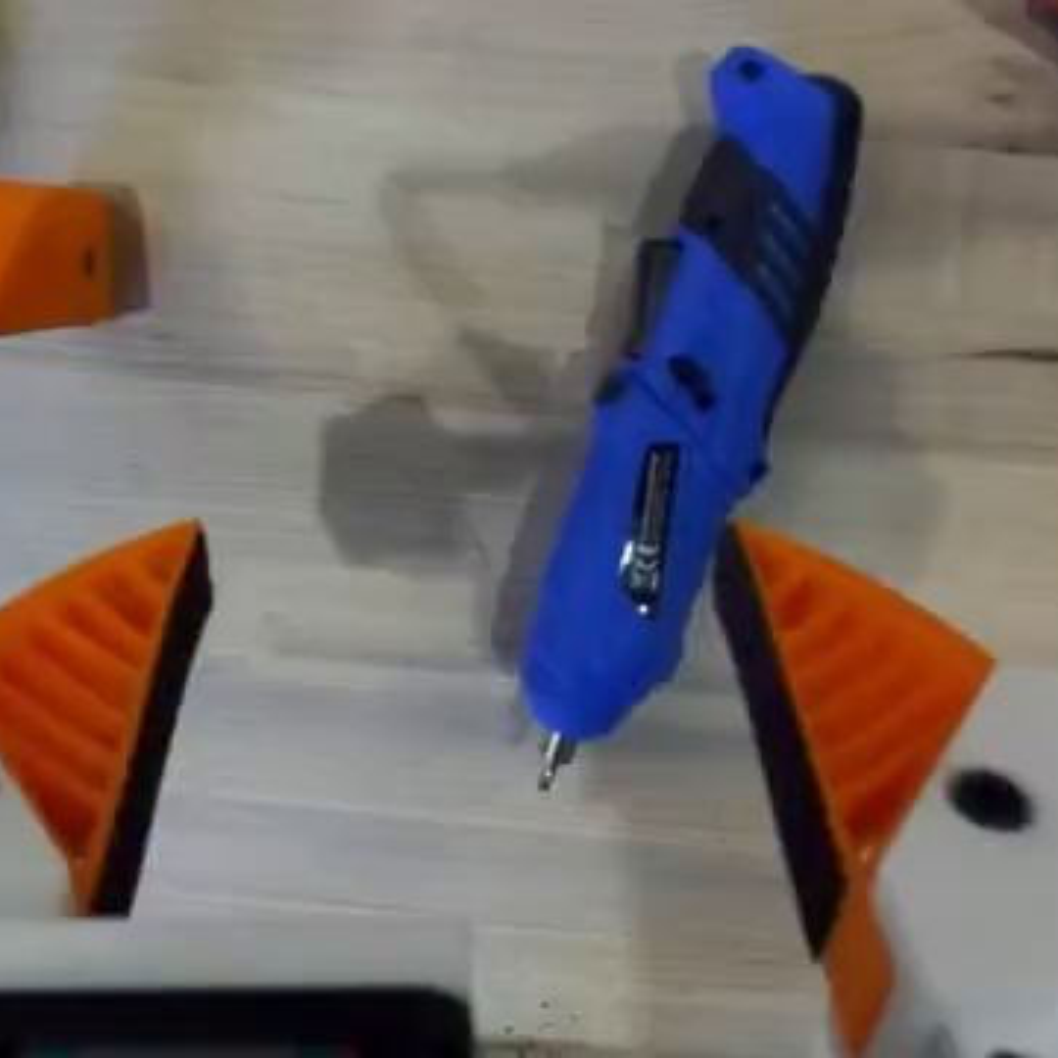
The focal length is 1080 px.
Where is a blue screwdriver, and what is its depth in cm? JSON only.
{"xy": [733, 274], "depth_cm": 29.5}
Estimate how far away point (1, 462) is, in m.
0.355
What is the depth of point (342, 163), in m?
0.328
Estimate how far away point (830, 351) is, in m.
0.335
